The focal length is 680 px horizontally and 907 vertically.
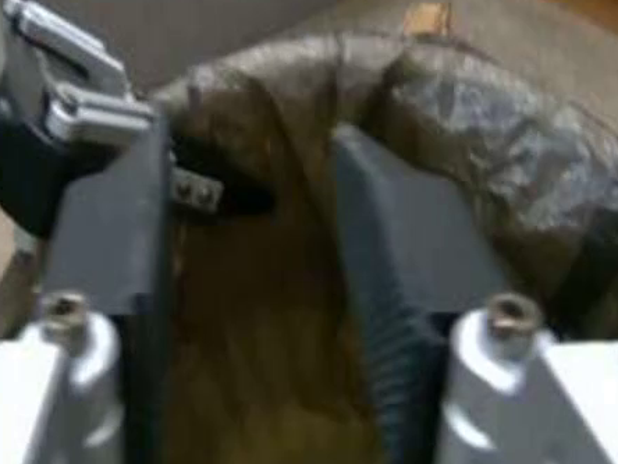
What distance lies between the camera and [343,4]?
115.0 centimetres

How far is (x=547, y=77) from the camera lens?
1.034 m

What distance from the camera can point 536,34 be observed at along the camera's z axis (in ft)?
3.615

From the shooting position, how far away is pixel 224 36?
1013mm

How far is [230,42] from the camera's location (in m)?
1.025

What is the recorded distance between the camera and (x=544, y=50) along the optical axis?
107.4 cm
